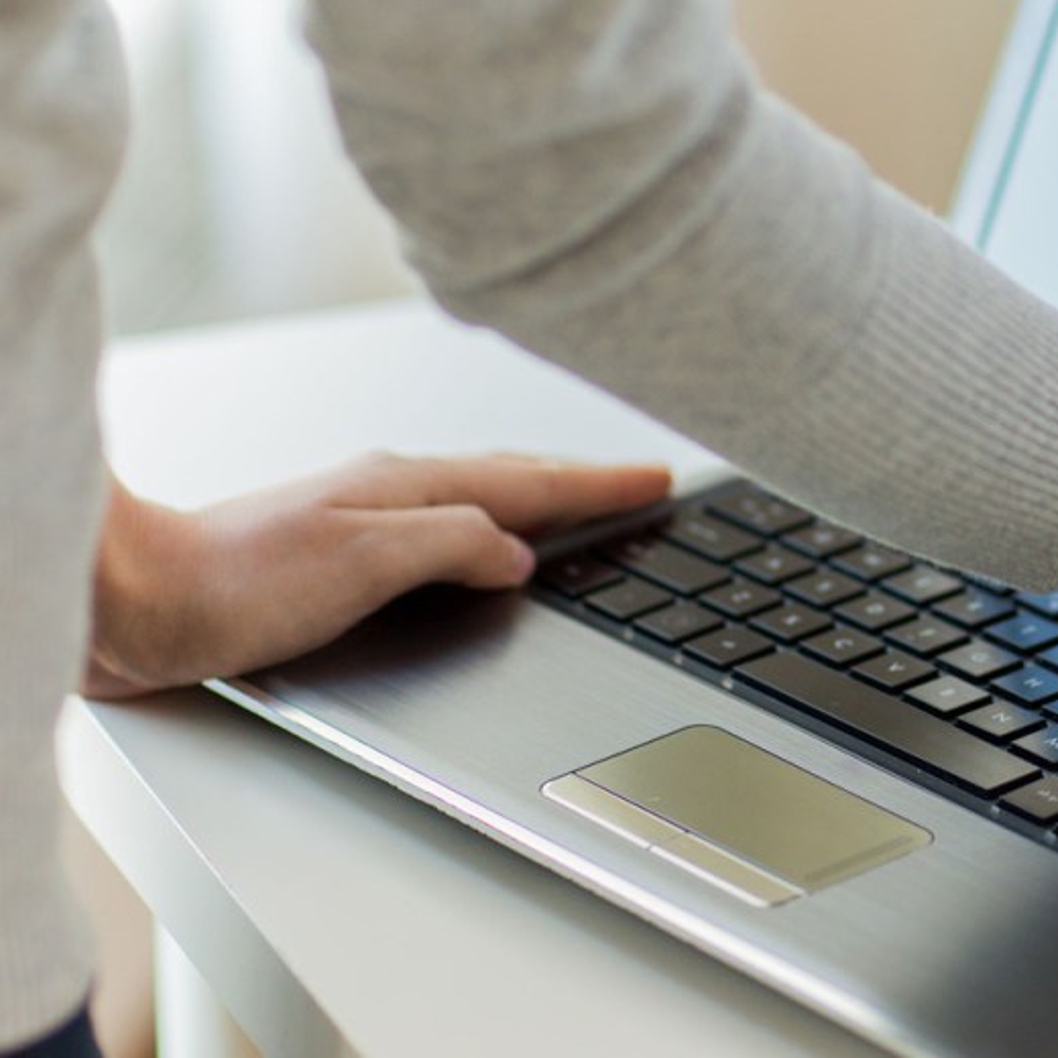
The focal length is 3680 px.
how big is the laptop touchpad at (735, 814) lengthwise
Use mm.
Best guess, 95 mm.

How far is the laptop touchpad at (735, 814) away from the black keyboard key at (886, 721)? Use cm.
~6.5 cm

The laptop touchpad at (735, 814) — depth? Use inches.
I'd estimate 36.3 in.

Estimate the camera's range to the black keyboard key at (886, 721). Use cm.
Estimated at 97.3 cm.

